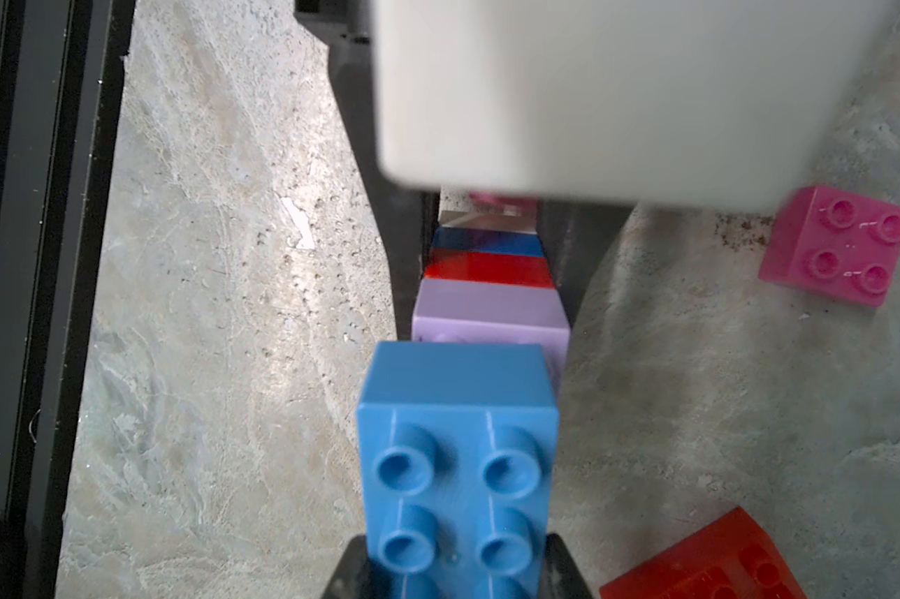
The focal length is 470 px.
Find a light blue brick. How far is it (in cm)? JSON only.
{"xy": [456, 410], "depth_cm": 7.7}
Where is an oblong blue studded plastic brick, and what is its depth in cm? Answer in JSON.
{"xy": [414, 597], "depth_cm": 8.3}
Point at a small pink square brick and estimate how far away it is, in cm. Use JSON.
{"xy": [838, 236], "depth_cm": 15.3}
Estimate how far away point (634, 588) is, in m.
0.17
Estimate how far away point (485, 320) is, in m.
0.10
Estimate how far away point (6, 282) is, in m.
0.21
